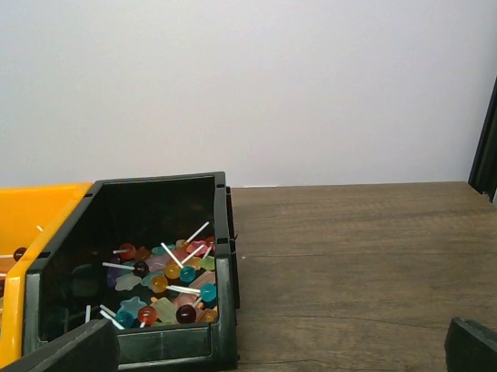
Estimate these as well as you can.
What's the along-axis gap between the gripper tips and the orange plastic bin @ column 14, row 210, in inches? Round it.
9 inches

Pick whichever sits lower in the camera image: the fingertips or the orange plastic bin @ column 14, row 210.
the fingertips

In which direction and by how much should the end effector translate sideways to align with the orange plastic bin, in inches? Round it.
left 10 inches

